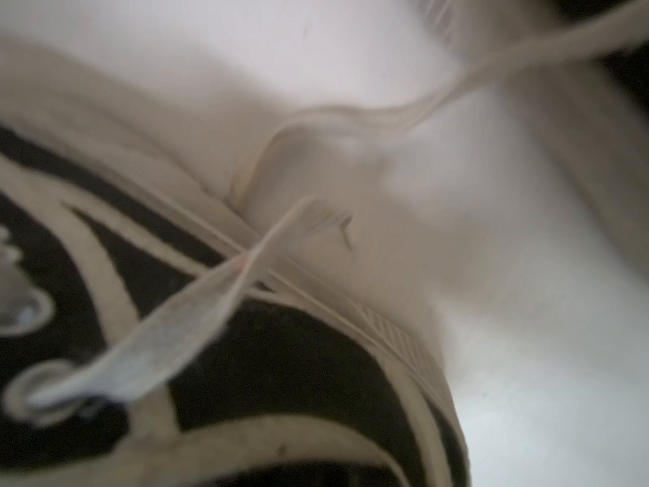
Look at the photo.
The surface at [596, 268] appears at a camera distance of 11.7 cm.
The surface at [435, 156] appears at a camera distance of 10.8 cm.
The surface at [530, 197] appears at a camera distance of 11.1 cm.
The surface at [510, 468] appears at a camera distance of 14.1 cm.
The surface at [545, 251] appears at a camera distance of 11.6 cm.
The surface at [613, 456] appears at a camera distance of 13.8 cm.
